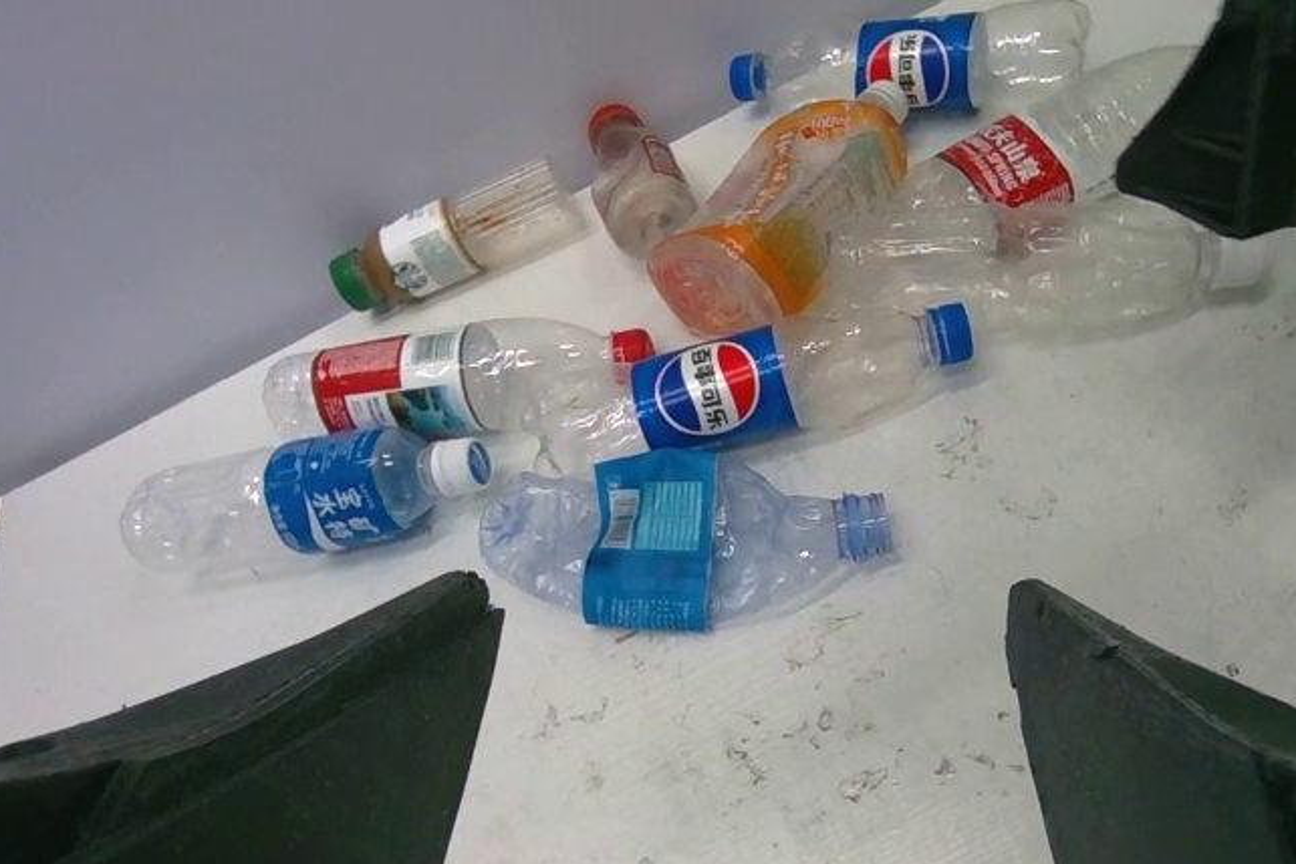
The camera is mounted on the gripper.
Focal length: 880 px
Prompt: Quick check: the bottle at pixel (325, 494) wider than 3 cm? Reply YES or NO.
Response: YES

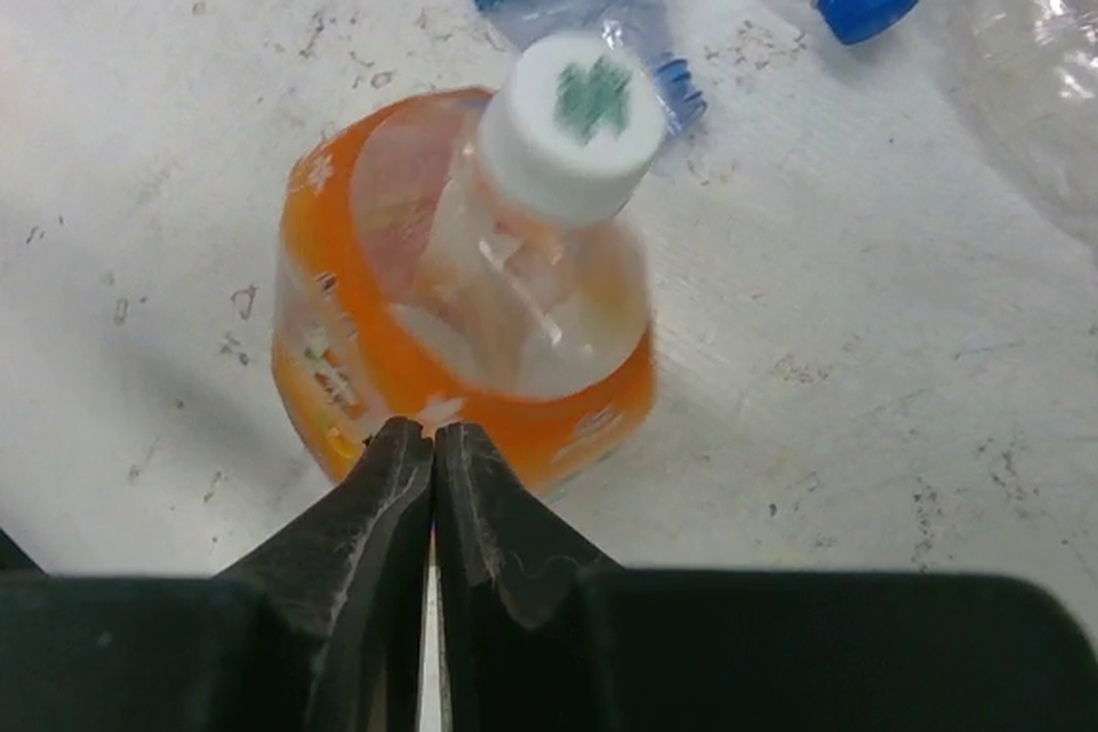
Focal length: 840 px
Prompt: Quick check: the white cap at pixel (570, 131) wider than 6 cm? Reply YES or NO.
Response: NO

